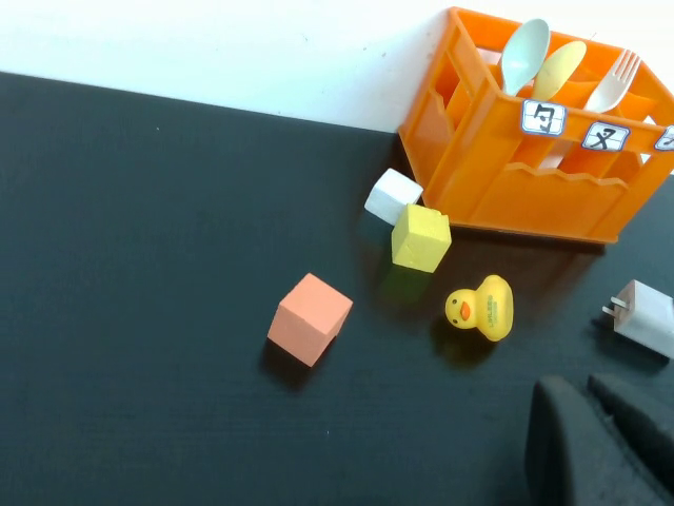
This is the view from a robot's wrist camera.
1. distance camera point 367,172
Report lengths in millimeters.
~611 mm.
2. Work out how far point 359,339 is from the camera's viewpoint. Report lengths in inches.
~18.0 in.
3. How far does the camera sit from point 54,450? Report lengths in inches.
~13.3 in.
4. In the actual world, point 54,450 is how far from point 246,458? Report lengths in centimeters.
~10.3 cm.
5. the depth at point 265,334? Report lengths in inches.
~17.1 in.
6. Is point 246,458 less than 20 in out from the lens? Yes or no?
Yes.
